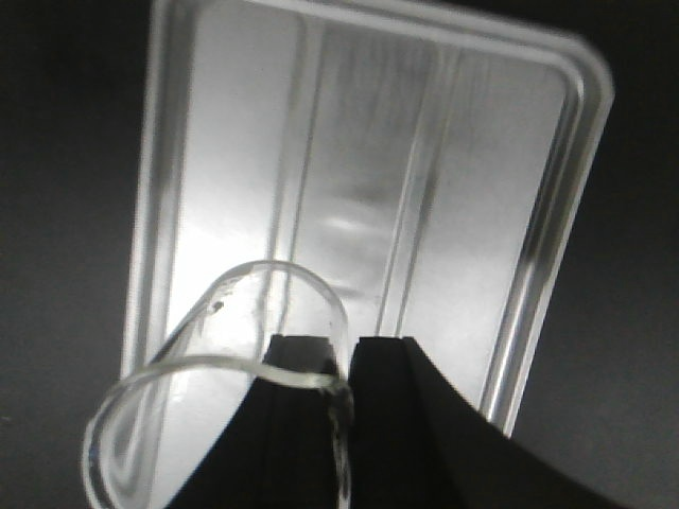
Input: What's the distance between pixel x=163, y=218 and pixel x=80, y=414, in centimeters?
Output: About 9.2 centimeters, straight-line.
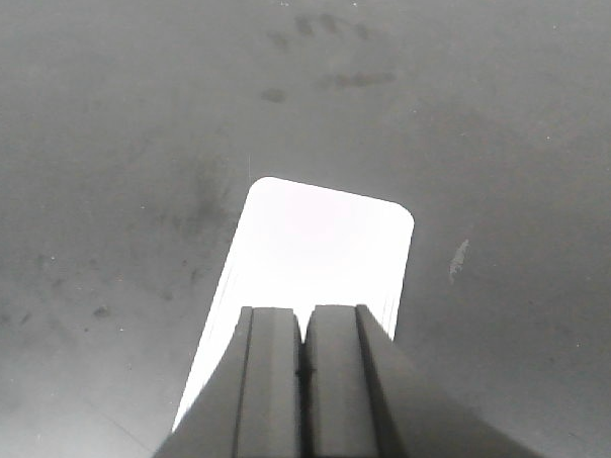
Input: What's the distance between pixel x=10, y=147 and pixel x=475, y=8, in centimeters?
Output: About 49.9 centimeters, straight-line.
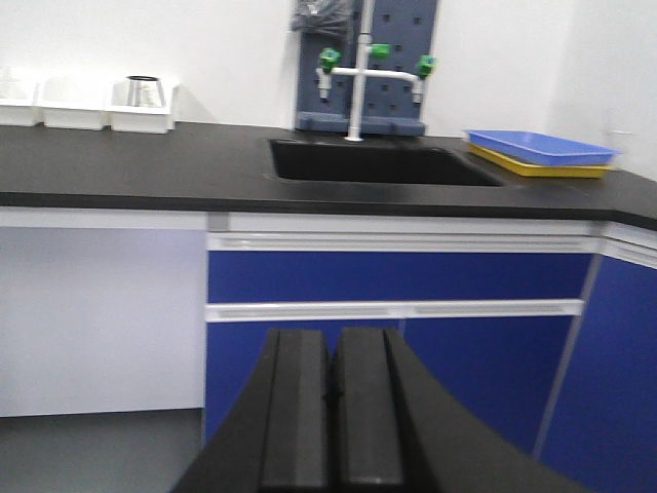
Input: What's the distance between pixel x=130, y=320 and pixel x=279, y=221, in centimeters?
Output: About 62.1 centimeters, straight-line.
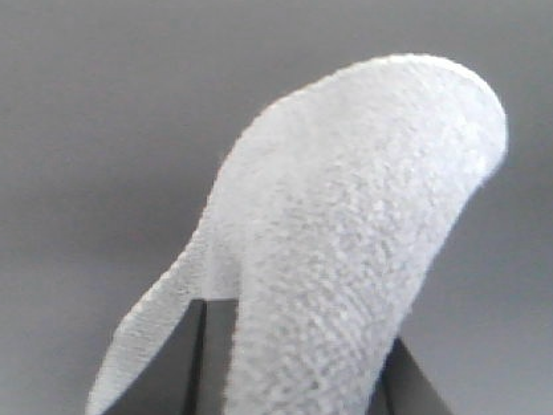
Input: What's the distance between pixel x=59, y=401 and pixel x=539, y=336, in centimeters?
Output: About 23.3 centimeters, straight-line.
